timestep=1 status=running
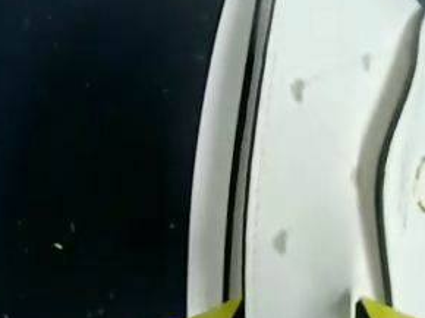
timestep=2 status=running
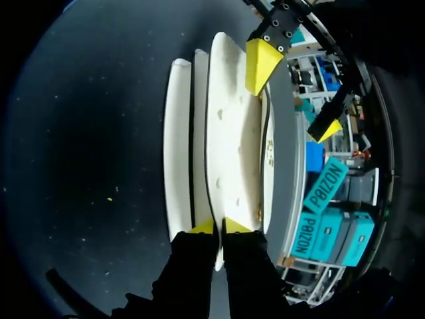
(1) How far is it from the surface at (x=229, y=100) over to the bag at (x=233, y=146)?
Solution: 38 millimetres
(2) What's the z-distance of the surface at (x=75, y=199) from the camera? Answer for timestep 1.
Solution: 122 millimetres
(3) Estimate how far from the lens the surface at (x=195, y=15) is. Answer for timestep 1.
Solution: 142 millimetres
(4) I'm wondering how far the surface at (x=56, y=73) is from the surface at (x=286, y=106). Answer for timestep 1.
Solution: 100 millimetres
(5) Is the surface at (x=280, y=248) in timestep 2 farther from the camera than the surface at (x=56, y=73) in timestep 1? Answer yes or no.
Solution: yes
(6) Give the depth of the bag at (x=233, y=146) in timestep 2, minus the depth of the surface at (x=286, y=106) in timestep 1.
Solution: 24 millimetres
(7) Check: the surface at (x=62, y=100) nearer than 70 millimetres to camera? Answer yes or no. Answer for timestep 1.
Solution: no
